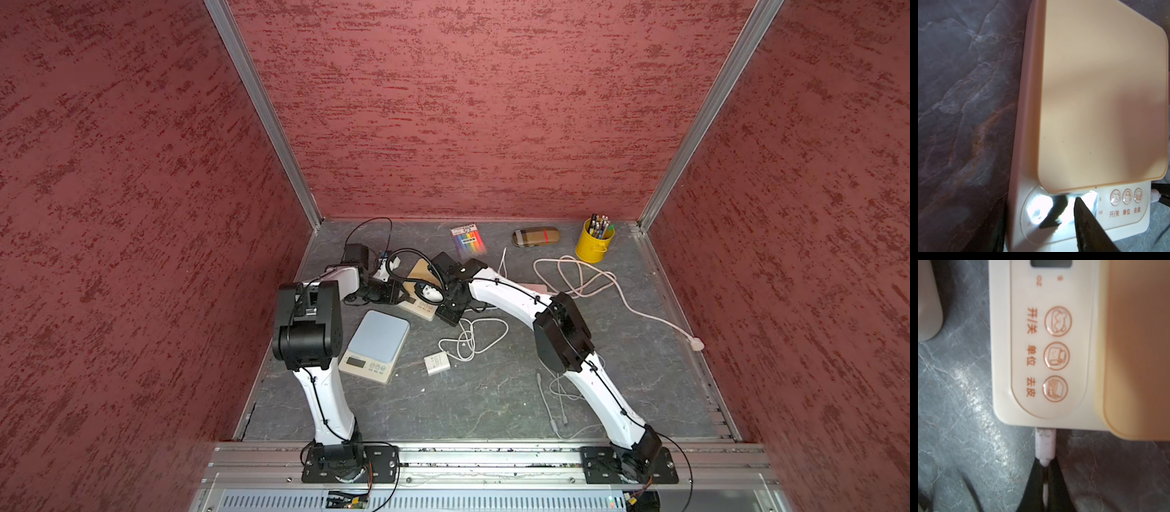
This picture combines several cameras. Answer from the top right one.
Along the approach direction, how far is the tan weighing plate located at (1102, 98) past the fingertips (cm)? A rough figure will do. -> ~4 centimeters.
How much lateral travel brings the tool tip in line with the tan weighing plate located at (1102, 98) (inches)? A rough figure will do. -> Right: 2 inches.
